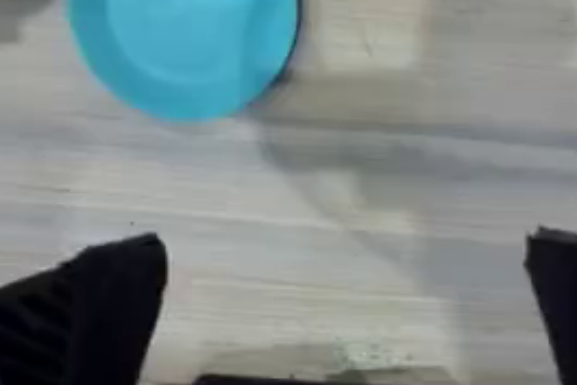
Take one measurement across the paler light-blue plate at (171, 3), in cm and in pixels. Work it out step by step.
True size ≈ 11.4 cm
Edges: (68, 3), (297, 3)
Size in the image = 297 − 68 = 229 px
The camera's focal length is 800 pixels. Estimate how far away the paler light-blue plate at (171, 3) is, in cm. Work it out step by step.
Distance from the camera = focal length × true size ÷ size in the image = 800 × 11.4 ÷ 229 = 39.8 cm
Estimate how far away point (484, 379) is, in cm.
47.1
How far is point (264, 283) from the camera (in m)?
0.451
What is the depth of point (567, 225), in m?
0.441
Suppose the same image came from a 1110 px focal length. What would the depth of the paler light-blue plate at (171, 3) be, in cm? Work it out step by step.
Distance from the camera = focal length × true size ÷ size in the image = 1110 × 11.4 ÷ 229 = 55.3 cm
